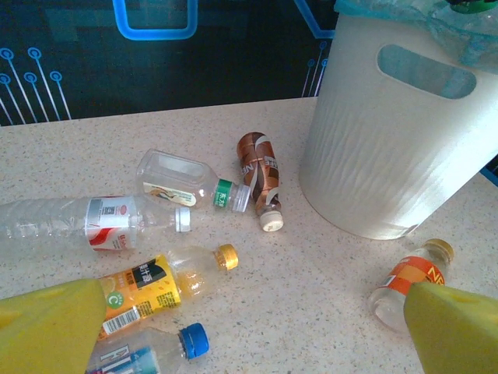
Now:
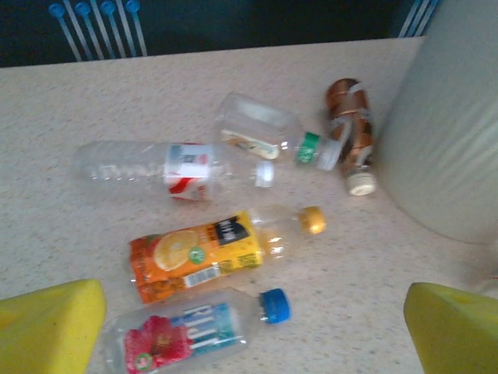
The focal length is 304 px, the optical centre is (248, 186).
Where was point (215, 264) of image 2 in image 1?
[134, 307]
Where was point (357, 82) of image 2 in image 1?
[263, 134]
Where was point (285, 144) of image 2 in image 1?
[202, 191]
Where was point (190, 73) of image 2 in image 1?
[115, 133]
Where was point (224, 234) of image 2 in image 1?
[143, 276]
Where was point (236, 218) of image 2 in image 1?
[155, 261]
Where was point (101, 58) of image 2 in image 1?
[24, 122]
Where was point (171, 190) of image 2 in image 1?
[92, 242]
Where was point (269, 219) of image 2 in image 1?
[186, 258]
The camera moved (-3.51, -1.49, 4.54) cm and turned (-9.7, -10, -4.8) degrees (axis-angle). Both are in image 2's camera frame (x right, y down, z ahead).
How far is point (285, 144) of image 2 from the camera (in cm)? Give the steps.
In image 1: (202, 191)
Lens distortion: small
Without the rotation = (202, 191) rotated by (9.7, 10, 4.8) degrees = (257, 138)
Parallax in x = 257 − 285 = -28 px
Pixels from centre = 257 − 248 = 9 px
Depth = (focal length × move right − pixels from centre × move ahead) ÷ parallax = (304 × (-3.51) − 9 × 4.54) ÷ (-28) = (-1067.04 − 40.86) ÷ (-28) = -1107.9 ÷ (-28) = 39.6 cm
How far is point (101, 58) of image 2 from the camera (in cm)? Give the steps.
In image 1: (24, 122)
Lens distortion: small
Without the rotation = (24, 122) rotated by (9.7, 10, 4.8) degrees = (96, 60)
Parallax in x = 96 − 101 = -5 px, too small to triangulate
Depth ≈ 52.3 cm
